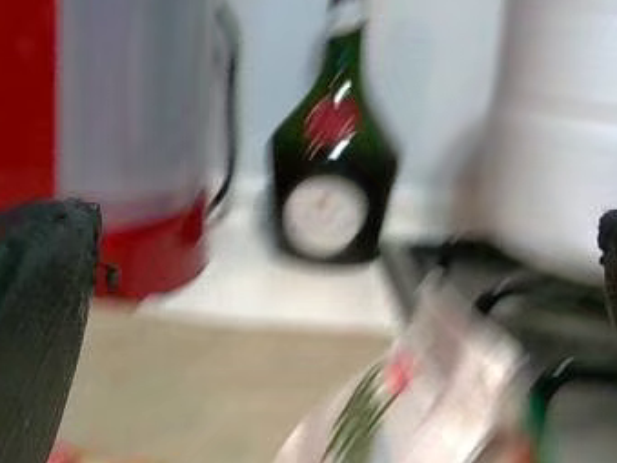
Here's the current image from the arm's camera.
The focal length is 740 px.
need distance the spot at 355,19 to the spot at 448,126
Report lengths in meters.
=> about 0.136 meters
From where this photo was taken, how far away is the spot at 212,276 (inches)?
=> about 19.9 inches
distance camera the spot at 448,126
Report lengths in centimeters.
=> about 60.6 centimeters
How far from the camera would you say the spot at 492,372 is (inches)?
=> about 6.2 inches
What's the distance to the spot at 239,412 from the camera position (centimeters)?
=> about 33.6 centimeters
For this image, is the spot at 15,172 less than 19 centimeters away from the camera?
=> no
